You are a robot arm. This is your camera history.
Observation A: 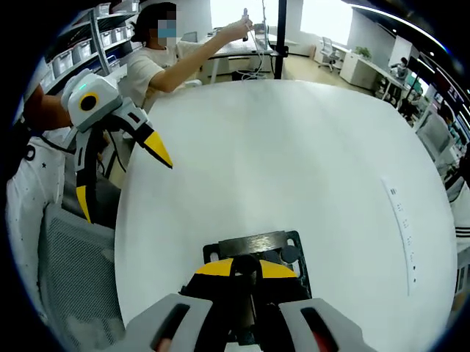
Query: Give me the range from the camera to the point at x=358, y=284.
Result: 16.6 cm.
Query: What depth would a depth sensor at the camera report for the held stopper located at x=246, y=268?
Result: 10.9 cm.
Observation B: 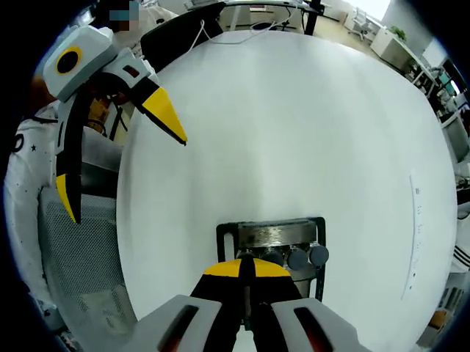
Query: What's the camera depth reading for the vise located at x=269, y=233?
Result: 14.5 cm.
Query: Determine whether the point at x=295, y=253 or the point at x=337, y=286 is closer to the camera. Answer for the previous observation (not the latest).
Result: The point at x=295, y=253.
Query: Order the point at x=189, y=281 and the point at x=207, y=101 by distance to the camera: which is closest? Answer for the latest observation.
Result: The point at x=189, y=281.
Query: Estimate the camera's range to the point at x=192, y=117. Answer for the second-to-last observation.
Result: 35.7 cm.
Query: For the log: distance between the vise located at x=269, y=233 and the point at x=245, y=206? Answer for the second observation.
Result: 5.8 cm.
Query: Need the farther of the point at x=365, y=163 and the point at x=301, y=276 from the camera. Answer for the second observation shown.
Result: The point at x=365, y=163.
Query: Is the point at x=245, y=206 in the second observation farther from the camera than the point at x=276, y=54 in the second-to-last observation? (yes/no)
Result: No.
